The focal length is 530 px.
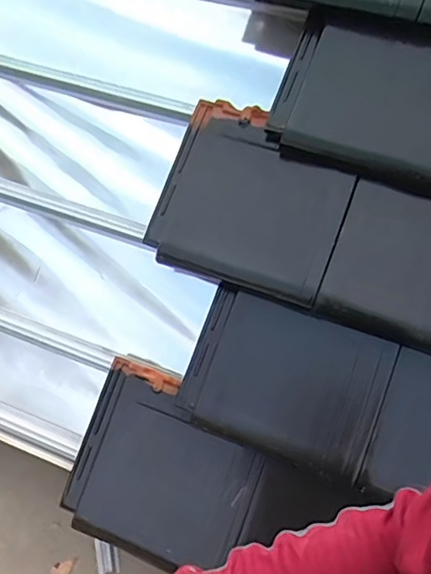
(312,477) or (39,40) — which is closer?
(312,477)

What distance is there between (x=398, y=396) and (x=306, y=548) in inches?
32.20

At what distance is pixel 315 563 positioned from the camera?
0.42m

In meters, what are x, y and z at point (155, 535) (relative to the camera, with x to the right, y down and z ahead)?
(-0.120, 0.491, 1.024)

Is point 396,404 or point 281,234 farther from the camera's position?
point 396,404

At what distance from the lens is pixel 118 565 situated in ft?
4.11

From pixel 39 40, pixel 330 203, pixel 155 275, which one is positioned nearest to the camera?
pixel 330 203

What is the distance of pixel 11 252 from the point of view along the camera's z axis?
1.30 metres

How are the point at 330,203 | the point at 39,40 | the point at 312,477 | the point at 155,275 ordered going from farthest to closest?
the point at 39,40
the point at 155,275
the point at 330,203
the point at 312,477

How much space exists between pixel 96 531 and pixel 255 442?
0.38 m

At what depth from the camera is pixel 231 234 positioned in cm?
109.0

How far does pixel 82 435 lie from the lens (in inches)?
44.34

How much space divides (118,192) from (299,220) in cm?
45.8

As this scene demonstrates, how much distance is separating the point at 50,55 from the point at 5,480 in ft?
3.71

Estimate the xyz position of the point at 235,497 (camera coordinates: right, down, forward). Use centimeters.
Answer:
(3.7, 40.1, 99.7)

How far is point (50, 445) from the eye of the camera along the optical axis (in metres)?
1.12

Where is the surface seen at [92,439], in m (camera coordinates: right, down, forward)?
(-0.259, 0.322, 1.091)

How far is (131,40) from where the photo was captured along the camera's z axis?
1222 millimetres

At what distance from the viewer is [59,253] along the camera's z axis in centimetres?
122.4

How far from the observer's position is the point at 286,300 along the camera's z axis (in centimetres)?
101.3

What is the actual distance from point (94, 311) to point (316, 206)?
586mm

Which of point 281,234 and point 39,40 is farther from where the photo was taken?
point 39,40

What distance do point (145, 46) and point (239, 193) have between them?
17.18 inches
